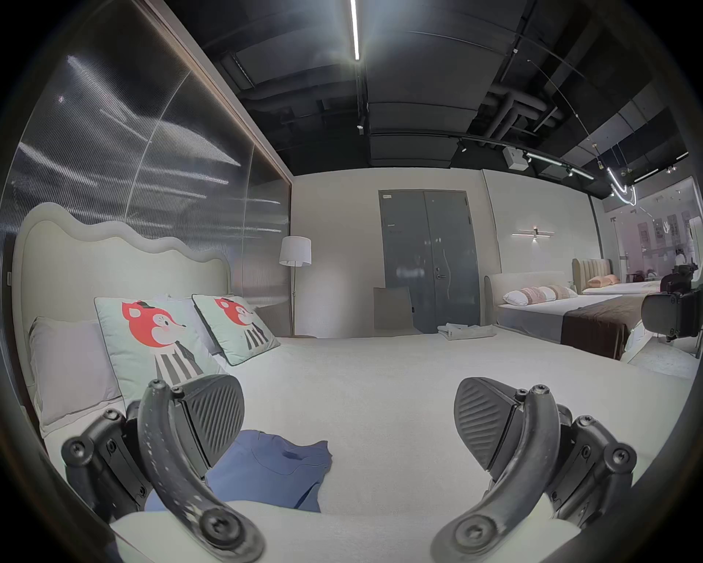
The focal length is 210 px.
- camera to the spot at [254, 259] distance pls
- ~2.02 metres
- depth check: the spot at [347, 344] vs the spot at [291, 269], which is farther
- the spot at [291, 269]
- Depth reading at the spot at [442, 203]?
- ~2.91 metres
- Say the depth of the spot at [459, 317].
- ~2.81 metres
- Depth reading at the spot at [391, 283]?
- ~2.90 metres
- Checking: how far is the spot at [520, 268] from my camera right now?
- ~2.69 metres
